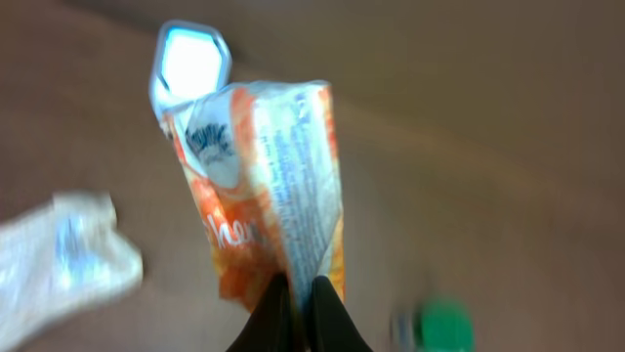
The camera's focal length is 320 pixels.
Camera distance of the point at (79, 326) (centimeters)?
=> 35.8 cm
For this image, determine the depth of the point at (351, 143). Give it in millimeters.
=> 519 mm
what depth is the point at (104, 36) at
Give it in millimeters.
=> 515 mm
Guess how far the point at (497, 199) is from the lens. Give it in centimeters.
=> 52.6 cm
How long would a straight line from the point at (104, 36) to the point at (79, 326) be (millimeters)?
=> 435 mm
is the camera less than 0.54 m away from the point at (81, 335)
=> yep
